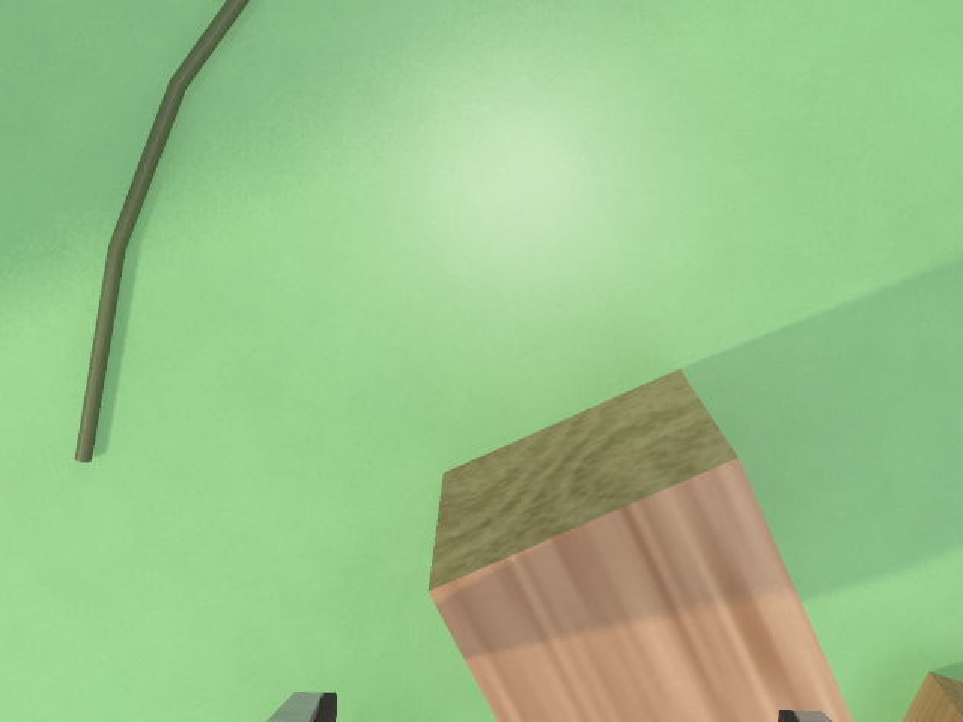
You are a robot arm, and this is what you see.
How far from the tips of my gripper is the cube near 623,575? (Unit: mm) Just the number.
25

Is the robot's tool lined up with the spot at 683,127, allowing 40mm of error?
No

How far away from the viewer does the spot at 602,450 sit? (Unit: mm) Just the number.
202

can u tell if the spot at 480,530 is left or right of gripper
left

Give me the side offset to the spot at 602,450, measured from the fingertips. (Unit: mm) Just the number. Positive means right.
10

